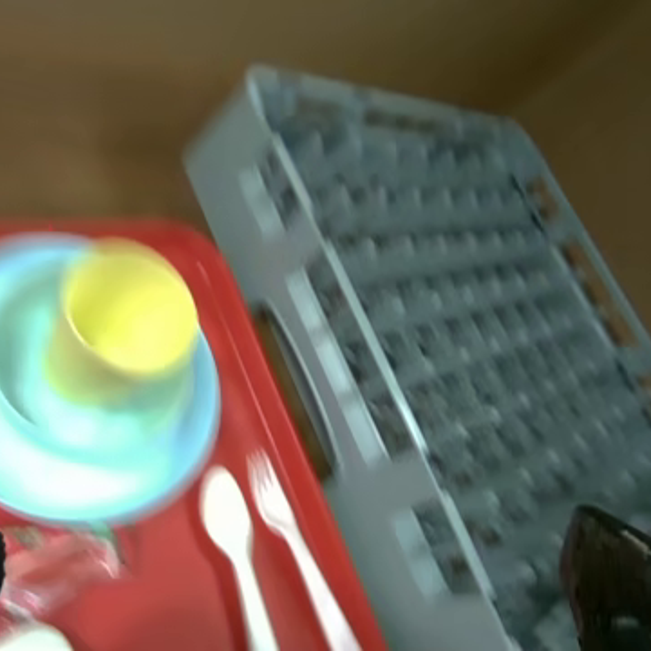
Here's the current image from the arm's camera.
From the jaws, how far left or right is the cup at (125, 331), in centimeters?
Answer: left by 8.4
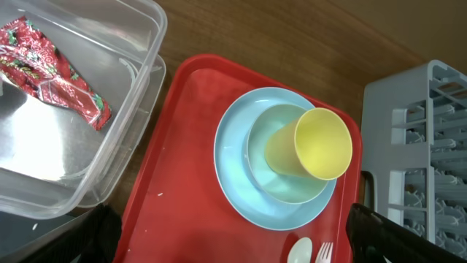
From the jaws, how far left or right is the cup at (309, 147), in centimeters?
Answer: right by 8.3
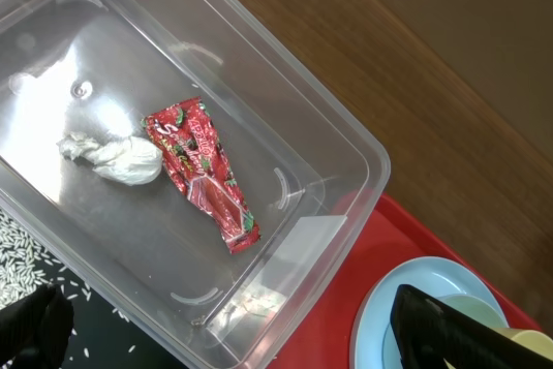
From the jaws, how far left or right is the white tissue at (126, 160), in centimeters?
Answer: left by 7.7
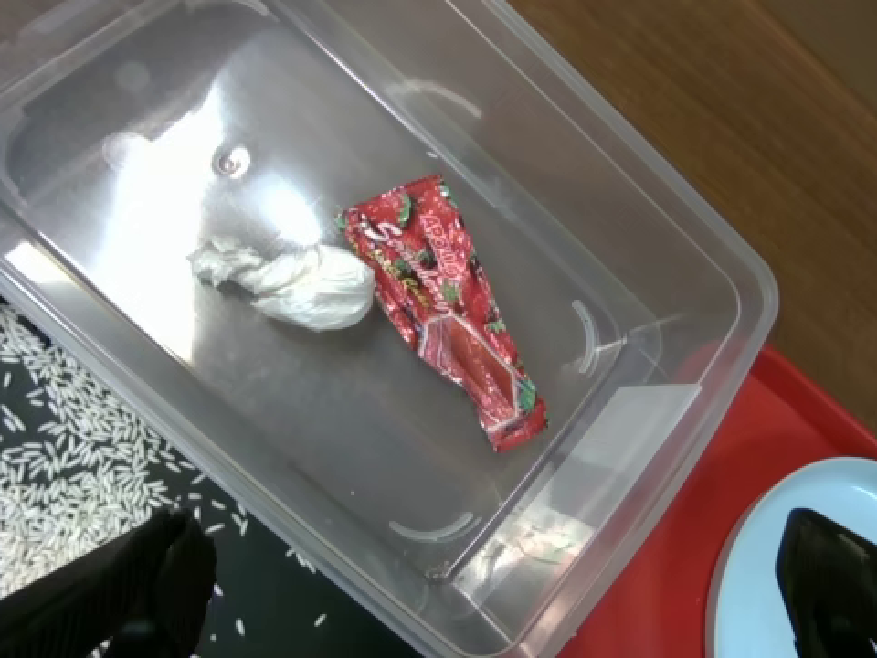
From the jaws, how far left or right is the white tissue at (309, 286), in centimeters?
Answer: left by 7.7
